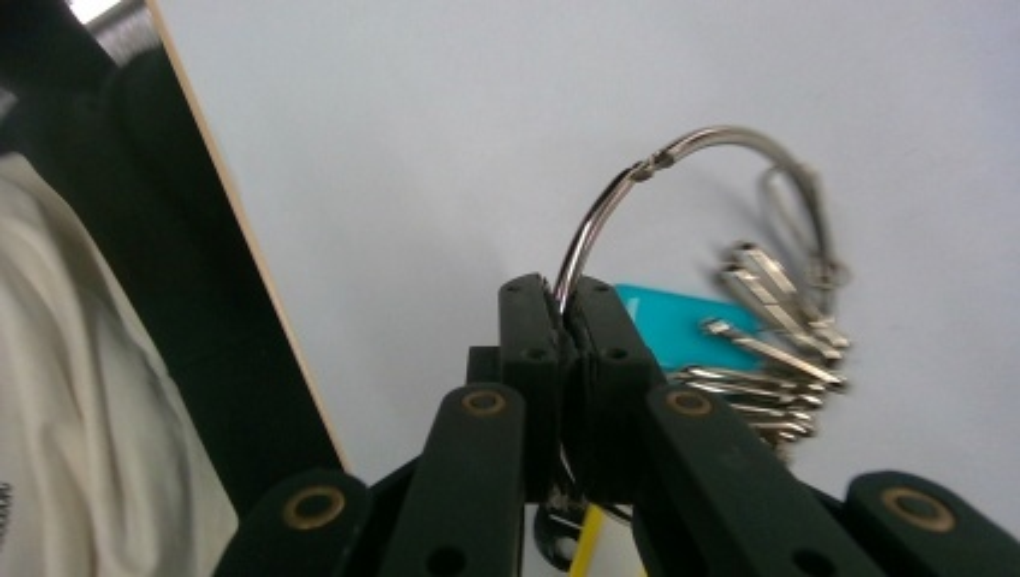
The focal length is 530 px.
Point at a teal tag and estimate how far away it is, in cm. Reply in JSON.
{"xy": [655, 325], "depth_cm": 14.5}
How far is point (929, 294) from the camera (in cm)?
13.9
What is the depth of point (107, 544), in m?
0.23
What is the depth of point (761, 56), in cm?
15.5
